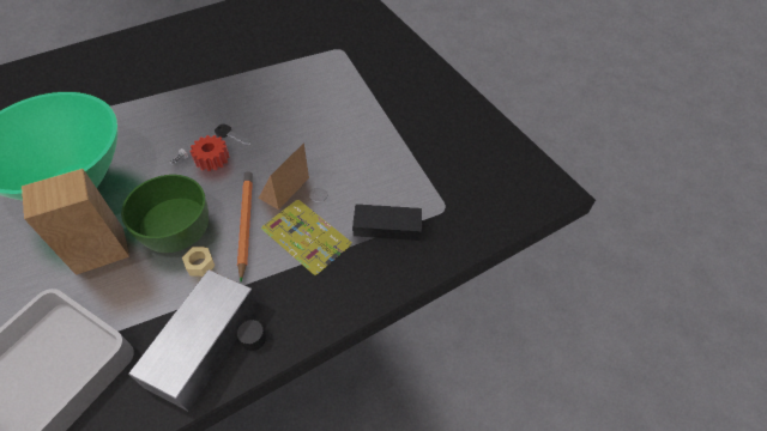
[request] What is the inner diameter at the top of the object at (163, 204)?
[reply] 3.1 in.
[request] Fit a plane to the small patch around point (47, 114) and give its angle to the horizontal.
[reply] 63 deg.
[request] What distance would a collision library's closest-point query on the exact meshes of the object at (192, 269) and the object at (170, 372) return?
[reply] 0.8 in.
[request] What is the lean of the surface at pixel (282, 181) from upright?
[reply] 0 deg.
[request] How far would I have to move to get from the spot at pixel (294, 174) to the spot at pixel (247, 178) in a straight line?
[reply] 2.3 in.
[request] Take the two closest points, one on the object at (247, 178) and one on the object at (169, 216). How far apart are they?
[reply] 1.3 in.
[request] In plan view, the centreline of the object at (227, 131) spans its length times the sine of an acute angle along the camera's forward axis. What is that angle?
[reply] 31 deg.
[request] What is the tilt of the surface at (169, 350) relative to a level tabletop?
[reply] 0 deg.
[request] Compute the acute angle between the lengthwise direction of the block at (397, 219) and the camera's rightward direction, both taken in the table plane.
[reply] 4 deg.
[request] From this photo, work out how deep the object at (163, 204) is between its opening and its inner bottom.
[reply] 1.3 in.
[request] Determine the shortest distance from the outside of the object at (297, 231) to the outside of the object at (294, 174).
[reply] 0.2 in.
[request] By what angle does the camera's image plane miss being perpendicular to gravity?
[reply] 36 deg.
